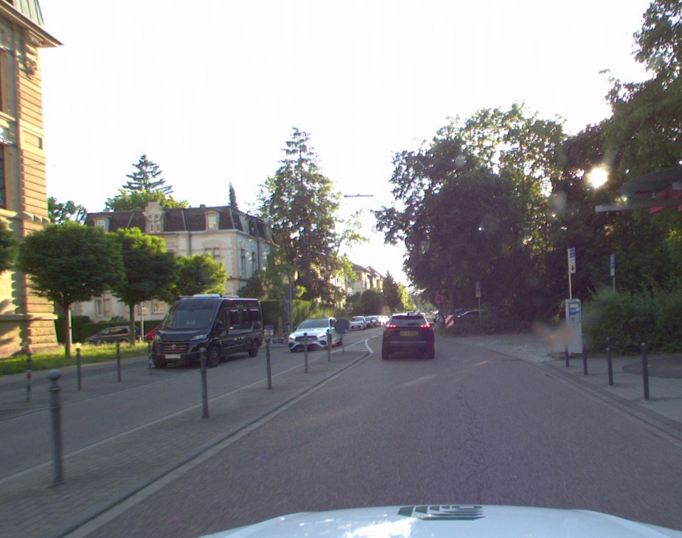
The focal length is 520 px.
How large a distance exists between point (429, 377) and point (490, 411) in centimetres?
464

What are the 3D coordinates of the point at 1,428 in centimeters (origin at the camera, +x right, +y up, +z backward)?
(-534, -258, -935)

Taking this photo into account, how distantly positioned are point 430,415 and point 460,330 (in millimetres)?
24520

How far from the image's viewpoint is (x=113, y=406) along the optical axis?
10885 millimetres

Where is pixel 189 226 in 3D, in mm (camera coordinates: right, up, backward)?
(-14518, 4066, -56169)

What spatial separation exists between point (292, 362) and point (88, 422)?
9.50m

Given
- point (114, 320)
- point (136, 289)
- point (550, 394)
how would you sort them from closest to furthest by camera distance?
point (550, 394) < point (136, 289) < point (114, 320)

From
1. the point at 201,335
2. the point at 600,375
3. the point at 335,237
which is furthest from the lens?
the point at 335,237

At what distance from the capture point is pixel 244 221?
5796 cm

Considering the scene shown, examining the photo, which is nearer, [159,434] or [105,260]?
[159,434]

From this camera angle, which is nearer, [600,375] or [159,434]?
[159,434]

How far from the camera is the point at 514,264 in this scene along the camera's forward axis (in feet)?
101

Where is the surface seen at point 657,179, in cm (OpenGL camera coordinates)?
(783, 222, -1176)

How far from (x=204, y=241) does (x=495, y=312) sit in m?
33.5

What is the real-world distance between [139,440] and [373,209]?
29189mm

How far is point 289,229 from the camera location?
64772 millimetres

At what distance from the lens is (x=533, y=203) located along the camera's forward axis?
43.6 metres

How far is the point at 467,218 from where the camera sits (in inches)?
1199

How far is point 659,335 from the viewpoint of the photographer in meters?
13.6

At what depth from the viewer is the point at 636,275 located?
69.7 feet

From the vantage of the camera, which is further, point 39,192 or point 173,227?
point 173,227

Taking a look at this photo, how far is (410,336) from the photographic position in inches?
640

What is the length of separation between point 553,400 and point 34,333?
89.8 ft
